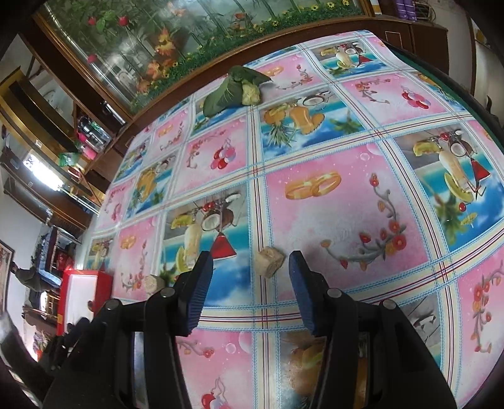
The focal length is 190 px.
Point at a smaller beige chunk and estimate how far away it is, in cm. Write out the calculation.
Pixel: (270, 259)
Edges: (261, 275), (274, 248)
Size in pixels = √((274 − 261)² + (275 − 248)²) = 30 px
Actual size ≈ 2.3 cm
Depth = focal length × actual size / size in pixels = 190 × 2.3 / 30 = 14.6 cm
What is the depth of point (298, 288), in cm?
9.4
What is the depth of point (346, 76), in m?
0.238
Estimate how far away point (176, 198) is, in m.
0.261
